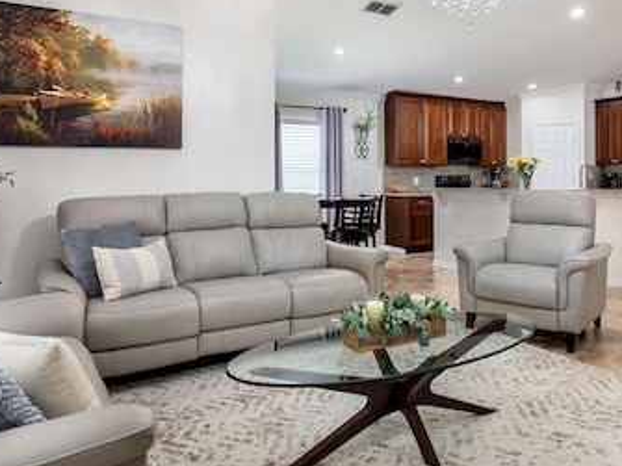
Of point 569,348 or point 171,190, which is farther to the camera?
point 171,190

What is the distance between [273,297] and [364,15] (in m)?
3.44

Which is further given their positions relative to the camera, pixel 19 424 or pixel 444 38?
pixel 444 38

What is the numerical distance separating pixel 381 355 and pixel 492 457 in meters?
0.58

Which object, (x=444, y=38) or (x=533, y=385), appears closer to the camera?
(x=533, y=385)

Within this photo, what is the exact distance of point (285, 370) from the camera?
6.97 ft

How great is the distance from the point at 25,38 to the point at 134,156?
1010 mm

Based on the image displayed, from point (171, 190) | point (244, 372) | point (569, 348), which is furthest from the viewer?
point (171, 190)

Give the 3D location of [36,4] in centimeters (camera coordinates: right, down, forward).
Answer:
(-179, -151, 368)

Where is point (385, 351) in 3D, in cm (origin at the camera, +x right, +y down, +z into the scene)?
(31, 47, 229)

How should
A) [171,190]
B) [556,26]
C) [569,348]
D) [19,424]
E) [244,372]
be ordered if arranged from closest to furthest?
[19,424] < [244,372] < [569,348] < [171,190] < [556,26]

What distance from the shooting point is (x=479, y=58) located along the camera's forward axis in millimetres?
6846

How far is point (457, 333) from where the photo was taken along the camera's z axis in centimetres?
250

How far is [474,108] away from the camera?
8.76 meters

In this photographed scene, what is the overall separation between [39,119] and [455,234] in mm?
4322

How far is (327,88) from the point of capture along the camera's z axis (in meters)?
7.84

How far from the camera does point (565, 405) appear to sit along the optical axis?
8.79 ft

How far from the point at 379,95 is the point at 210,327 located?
5.89m

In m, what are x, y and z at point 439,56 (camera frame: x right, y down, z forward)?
(1.61, -2.22, 6.68)

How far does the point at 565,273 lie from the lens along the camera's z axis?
339 cm

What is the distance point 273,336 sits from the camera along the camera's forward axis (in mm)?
3409

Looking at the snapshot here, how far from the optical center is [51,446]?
115cm

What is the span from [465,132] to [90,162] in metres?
6.32
